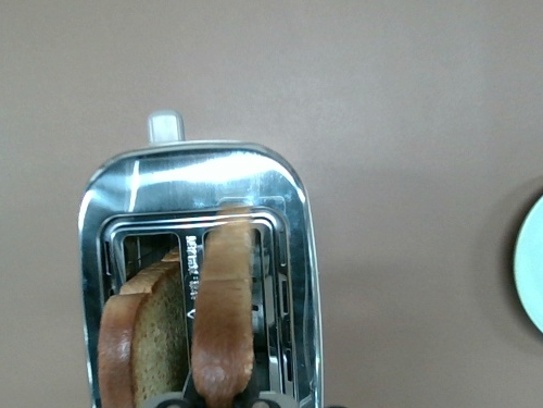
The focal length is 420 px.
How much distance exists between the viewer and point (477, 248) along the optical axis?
446 millimetres

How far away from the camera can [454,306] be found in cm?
44.8

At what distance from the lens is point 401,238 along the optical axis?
445 millimetres

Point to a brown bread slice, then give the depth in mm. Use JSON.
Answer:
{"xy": [227, 310], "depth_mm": 138}

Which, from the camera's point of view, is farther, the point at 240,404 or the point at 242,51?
the point at 242,51

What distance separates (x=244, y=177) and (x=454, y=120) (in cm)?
28.2

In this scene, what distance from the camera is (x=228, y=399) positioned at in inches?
4.86

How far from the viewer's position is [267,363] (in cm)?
26.8

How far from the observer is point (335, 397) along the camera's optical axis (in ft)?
1.478

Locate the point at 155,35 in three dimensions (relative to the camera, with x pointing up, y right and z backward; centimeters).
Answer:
(17.5, -12.0, -43.4)

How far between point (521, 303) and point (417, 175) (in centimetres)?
16.5

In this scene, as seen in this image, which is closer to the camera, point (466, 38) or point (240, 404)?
point (240, 404)

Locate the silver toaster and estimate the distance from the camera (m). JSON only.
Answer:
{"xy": [118, 200], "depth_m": 0.258}

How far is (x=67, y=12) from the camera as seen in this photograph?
43.2 centimetres

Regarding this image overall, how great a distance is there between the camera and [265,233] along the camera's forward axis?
0.263 metres

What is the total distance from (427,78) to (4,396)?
1.873 ft

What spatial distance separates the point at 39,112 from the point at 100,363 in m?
0.323

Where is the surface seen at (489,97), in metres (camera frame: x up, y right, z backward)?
(0.108, 0.222, -0.440)

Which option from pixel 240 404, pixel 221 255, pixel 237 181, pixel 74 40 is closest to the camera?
pixel 240 404
